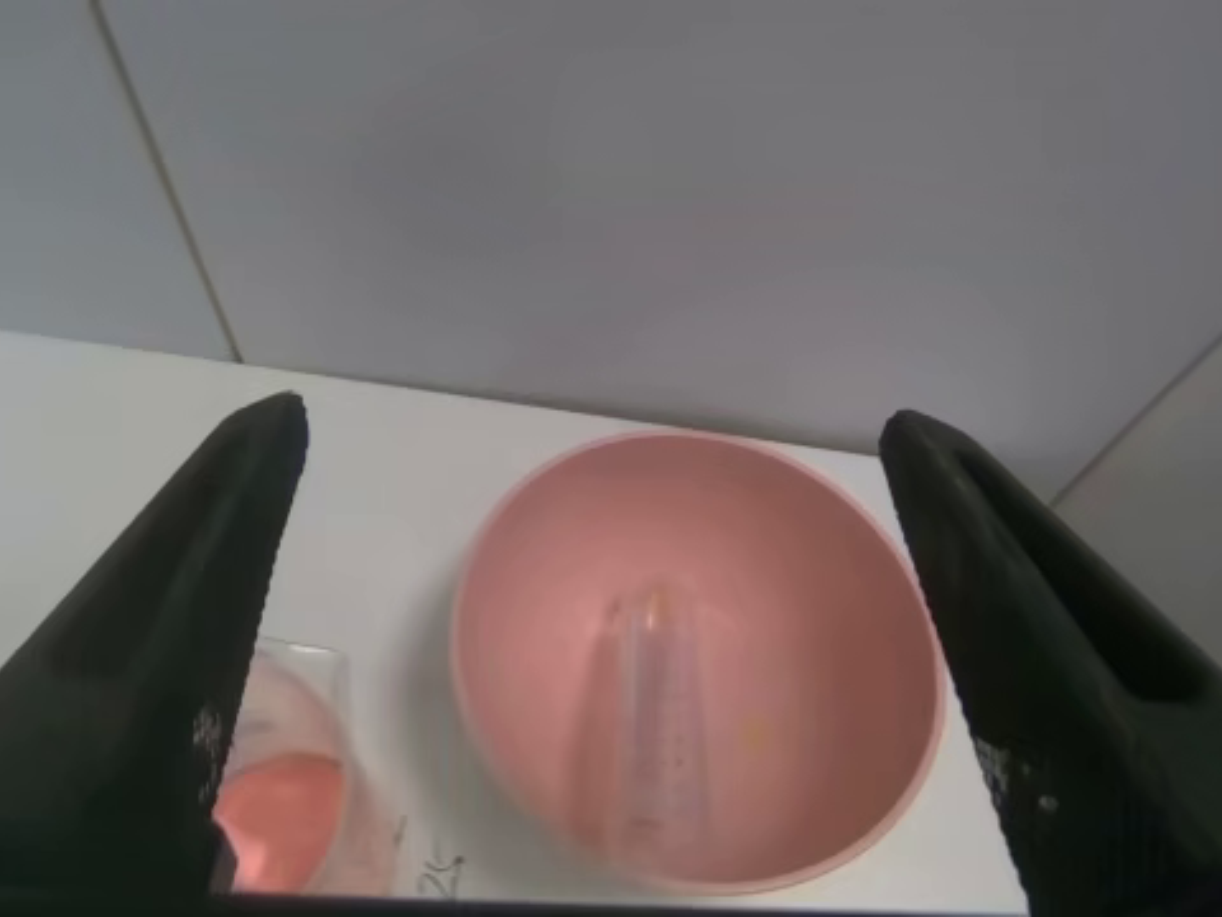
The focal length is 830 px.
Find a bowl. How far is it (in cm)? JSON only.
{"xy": [691, 510], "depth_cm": 31.3}
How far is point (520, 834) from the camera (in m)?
0.286
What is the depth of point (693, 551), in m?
0.319
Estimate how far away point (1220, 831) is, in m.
0.061
